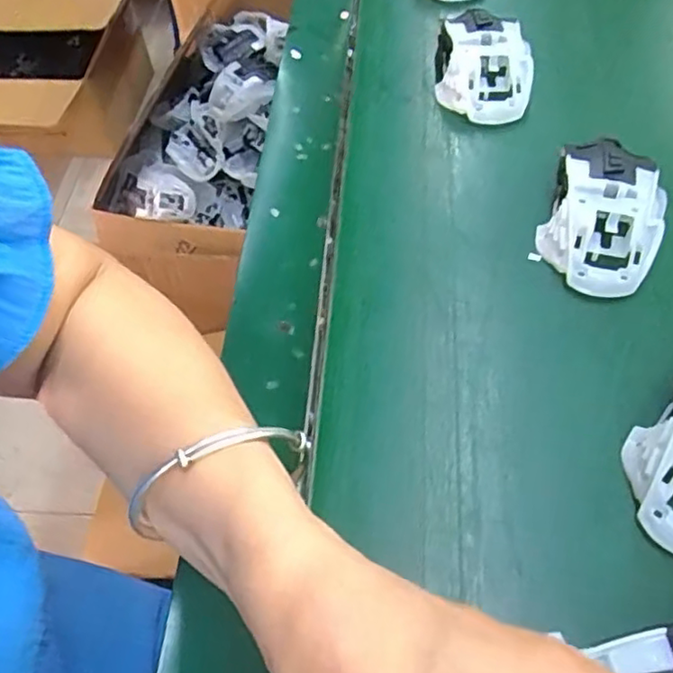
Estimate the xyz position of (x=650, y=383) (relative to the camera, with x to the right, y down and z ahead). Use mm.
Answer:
(160, 24, 317)

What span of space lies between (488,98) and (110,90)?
134.3 cm

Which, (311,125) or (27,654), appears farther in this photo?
(311,125)

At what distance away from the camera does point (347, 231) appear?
0.403 m

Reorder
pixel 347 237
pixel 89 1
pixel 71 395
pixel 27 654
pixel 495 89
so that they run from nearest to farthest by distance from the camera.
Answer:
pixel 27 654 < pixel 71 395 < pixel 347 237 < pixel 495 89 < pixel 89 1

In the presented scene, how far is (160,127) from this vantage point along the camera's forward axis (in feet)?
3.069

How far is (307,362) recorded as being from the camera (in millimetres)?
343

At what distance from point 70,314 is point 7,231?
0.154 ft

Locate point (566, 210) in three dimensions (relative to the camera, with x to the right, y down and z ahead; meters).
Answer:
(0.130, -0.071, 0.355)

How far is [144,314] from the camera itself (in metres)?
0.286

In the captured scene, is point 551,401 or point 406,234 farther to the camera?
point 406,234

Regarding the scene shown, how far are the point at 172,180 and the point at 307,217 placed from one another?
1.754 feet

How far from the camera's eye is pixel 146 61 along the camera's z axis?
5.289 feet

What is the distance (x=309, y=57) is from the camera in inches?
19.60

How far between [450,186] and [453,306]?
10.0 centimetres

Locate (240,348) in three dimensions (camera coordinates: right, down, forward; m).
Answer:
(-0.052, 0.006, 0.347)

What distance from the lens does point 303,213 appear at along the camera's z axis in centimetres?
40.7

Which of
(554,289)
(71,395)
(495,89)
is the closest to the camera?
(71,395)

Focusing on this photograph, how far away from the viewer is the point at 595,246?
14.02 inches

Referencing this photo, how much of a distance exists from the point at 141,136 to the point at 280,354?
72.7cm

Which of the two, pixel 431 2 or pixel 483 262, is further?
pixel 431 2

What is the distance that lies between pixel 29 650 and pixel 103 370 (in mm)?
105

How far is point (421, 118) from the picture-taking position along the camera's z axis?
1.489 ft
